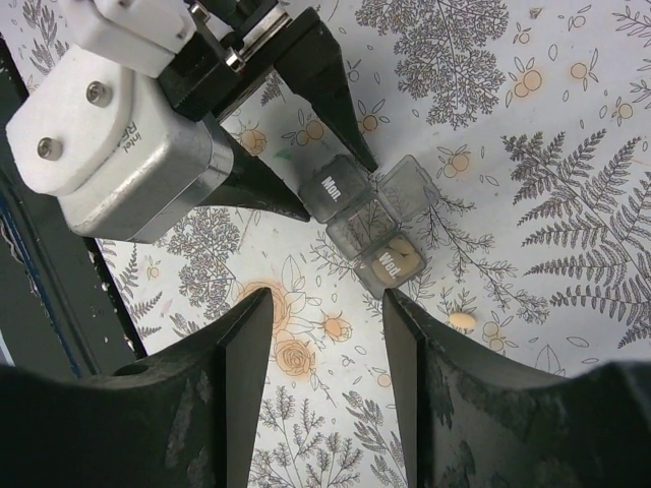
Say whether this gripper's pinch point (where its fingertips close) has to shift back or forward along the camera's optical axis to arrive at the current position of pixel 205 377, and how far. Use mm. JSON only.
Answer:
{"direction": "back", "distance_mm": 75}

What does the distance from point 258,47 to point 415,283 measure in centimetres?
16.7

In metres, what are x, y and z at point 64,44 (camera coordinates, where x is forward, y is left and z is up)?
(0.302, 0.203, 0.156)

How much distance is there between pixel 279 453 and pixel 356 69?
0.903ft

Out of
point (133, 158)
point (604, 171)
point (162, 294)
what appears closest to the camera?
point (133, 158)

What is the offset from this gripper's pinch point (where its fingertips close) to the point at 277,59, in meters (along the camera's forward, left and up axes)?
(0.003, 0.018, 0.092)

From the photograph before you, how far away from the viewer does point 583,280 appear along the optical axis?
0.764 ft

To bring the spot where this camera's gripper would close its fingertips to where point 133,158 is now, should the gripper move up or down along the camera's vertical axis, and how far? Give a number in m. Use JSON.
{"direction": "up", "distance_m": 0.050}

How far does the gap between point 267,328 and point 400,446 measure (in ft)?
0.600

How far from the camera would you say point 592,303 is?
0.233 metres

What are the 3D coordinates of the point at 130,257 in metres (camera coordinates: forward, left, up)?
(0.307, 0.154, -0.007)

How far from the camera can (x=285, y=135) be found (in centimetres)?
26.8

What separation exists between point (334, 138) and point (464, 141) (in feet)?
0.267

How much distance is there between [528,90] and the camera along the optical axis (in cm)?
23.0

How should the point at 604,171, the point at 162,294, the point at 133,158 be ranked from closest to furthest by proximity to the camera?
the point at 133,158
the point at 604,171
the point at 162,294

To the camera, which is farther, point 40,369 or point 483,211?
point 40,369

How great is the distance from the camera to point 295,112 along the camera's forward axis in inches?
10.39

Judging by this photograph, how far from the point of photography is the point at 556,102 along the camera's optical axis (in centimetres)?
22.6

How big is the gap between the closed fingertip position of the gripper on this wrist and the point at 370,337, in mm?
129

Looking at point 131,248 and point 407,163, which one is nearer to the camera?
point 407,163

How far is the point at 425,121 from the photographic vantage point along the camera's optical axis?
0.804ft

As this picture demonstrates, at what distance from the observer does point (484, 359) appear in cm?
8.2

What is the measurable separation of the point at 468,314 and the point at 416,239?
0.058 metres

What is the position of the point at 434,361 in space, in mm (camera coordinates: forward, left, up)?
(82, -22, -23)

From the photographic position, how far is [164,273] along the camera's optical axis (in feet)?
0.989

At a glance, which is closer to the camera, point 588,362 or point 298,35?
point 298,35

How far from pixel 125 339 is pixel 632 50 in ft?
1.271
